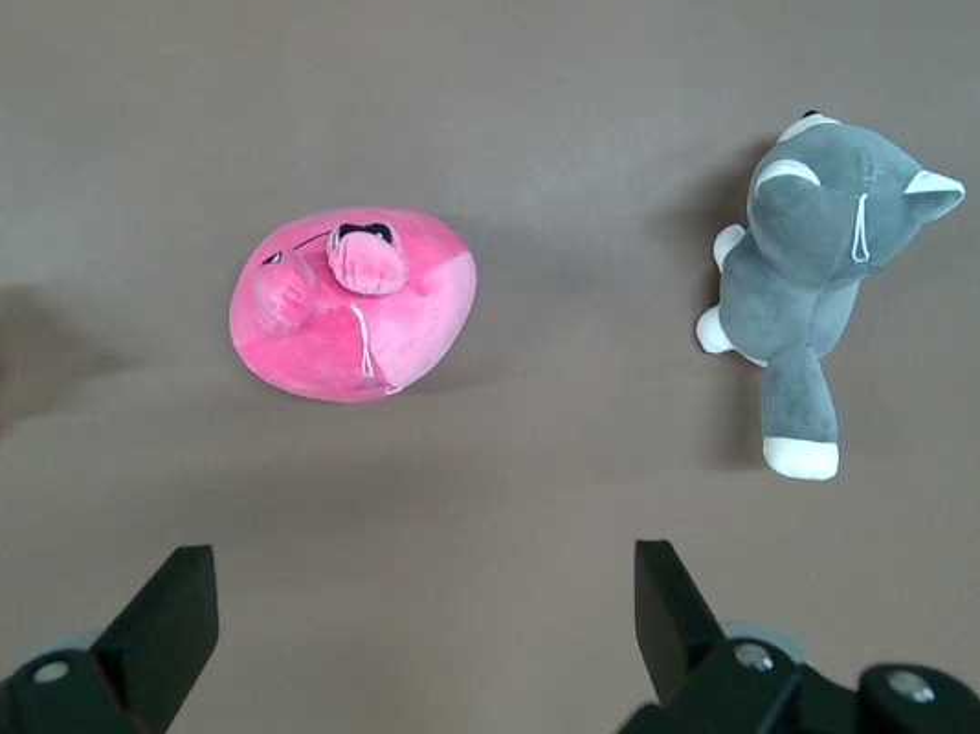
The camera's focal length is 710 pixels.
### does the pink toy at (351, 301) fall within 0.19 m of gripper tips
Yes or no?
no

